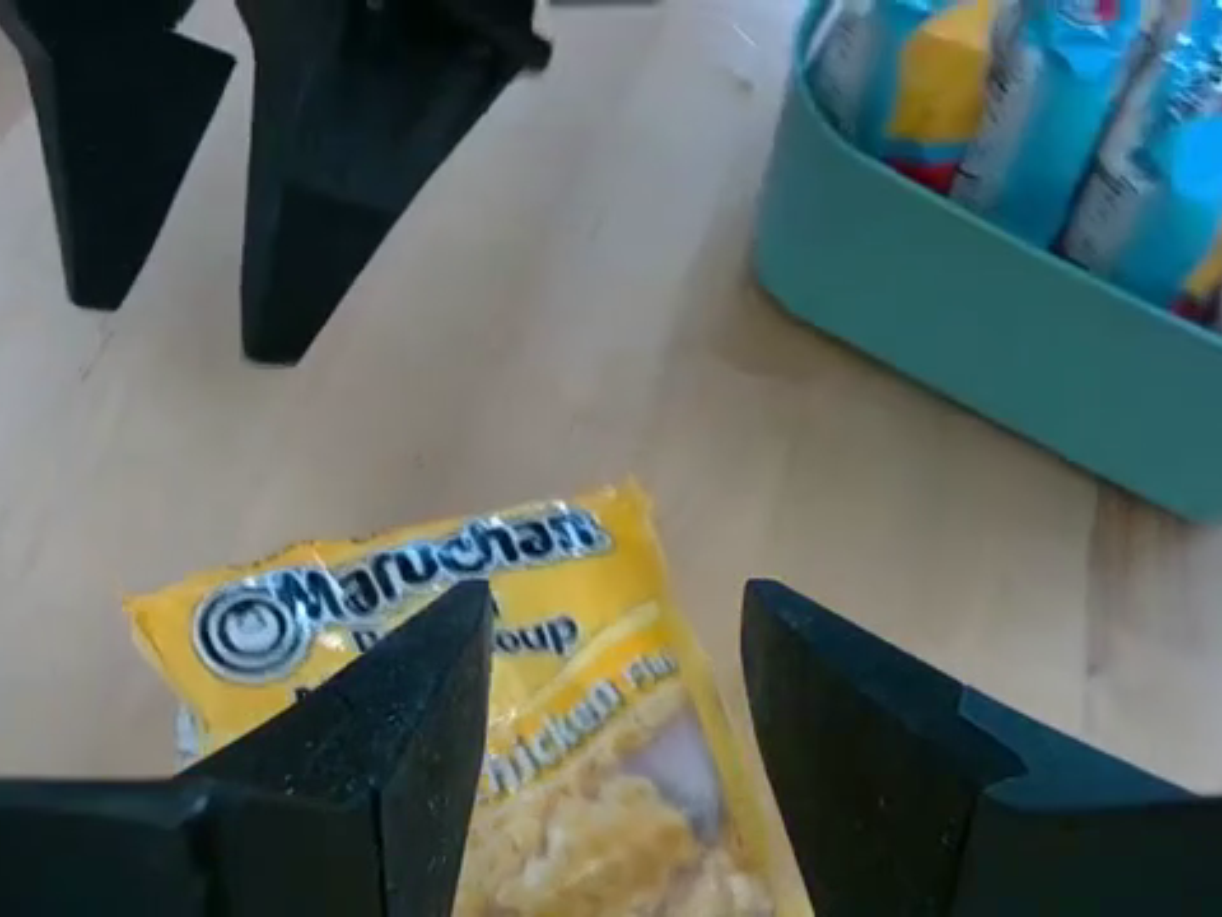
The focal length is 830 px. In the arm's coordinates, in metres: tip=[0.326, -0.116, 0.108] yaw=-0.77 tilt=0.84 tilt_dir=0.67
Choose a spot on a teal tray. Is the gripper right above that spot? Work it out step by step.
Teal tray: at (1167, 408)
Spot straight below the gripper: (515, 748)
Gap right in the image ≈ 0.159 m
Gap up in the image ≈ 0.076 m
Image right, in the arm's axes = (cos(yaw), sin(yaw)) = (cos(-0.77), sin(-0.77)) = (0.718, -0.696)
Image up, in the arm's axes = (-sin(yaw), cos(yaw)) = (0.696, 0.718)
Move = gap right × image right + gap up × image up = 0.159 × (0.718, -0.696) + 0.076 × (0.696, 0.718) = (0.167, -0.056) m
New position = tip + move = (0.326, -0.116) + (0.167, -0.056) = (0.493, -0.172) m
Length of the move = √(0.167² + (-0.056)²) = 0.176 m
Lined up (within 0.02 m)? 0.176 ≥ 0.02, so no
